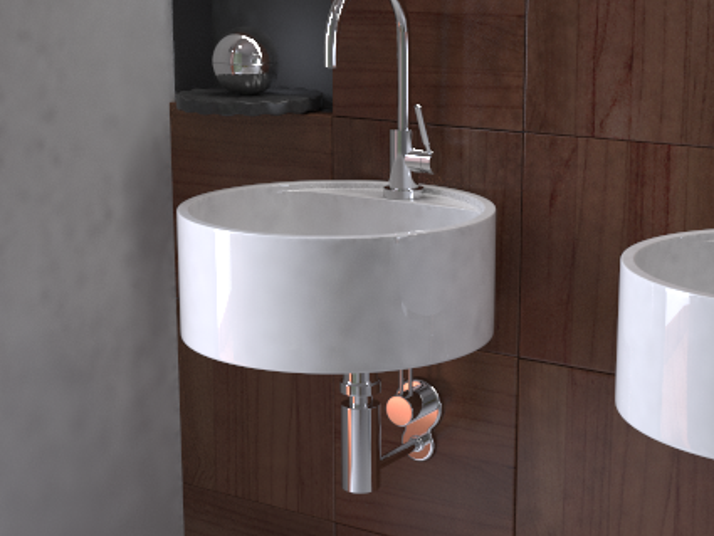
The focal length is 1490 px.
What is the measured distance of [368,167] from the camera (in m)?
2.16

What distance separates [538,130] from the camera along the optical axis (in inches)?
78.5

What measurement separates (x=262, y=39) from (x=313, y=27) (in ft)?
0.44

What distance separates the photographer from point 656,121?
190 centimetres

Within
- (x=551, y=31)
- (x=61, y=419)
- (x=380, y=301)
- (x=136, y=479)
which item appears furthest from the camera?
(x=136, y=479)

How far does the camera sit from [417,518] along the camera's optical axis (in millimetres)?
2229

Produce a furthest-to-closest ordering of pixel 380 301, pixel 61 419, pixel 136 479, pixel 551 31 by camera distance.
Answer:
pixel 136 479
pixel 61 419
pixel 551 31
pixel 380 301

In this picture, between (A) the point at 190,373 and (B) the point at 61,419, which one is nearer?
(B) the point at 61,419

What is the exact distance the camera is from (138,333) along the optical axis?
7.76ft

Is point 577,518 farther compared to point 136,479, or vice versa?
point 136,479

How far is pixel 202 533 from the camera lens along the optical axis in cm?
249

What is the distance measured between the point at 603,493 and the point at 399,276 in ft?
1.63

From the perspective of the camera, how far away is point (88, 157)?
2.22 metres

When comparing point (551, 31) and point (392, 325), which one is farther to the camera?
point (551, 31)

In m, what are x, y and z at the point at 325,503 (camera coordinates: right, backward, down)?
(-0.05, -2.33, 0.37)

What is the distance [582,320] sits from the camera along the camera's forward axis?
6.60ft

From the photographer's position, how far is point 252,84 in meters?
2.21

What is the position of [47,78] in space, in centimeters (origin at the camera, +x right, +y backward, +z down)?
(-44, -214, -27)

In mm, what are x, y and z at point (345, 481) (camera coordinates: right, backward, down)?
(-16, -2061, 295)

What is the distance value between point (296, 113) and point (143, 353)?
1.57 feet

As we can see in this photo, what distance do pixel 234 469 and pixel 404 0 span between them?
85 cm

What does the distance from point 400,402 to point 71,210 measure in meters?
0.56

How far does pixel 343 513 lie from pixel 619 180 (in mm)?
716
